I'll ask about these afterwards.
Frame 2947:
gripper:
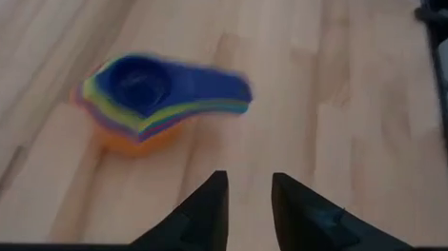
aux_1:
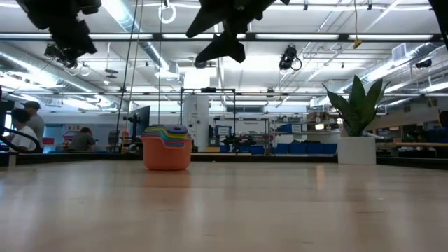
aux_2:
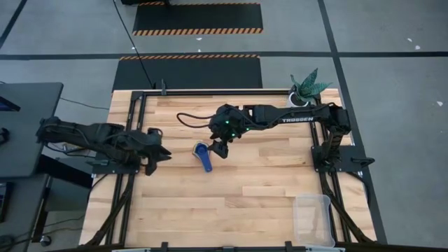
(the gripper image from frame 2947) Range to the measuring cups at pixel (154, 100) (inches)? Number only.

10.0

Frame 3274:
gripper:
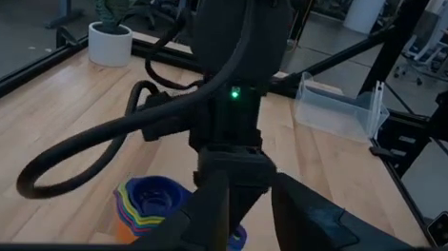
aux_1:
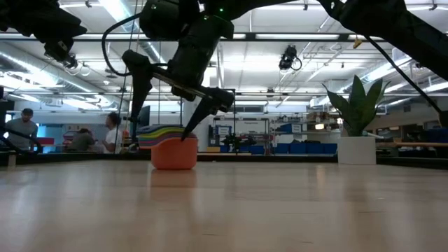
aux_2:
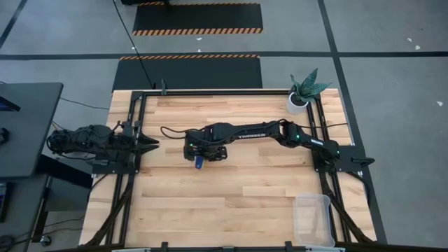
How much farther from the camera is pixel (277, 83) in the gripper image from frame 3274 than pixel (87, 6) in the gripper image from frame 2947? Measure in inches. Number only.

18.2

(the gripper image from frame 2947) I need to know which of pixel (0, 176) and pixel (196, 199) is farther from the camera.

pixel (0, 176)

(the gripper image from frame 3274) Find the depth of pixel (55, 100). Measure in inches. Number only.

21.2

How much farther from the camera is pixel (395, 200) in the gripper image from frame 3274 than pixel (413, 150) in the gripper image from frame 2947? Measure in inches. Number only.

5.8

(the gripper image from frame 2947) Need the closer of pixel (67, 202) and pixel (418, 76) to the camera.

pixel (67, 202)

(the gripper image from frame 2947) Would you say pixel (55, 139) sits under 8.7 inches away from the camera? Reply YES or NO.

NO

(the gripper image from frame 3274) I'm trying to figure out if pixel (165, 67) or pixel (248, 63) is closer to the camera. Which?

pixel (248, 63)

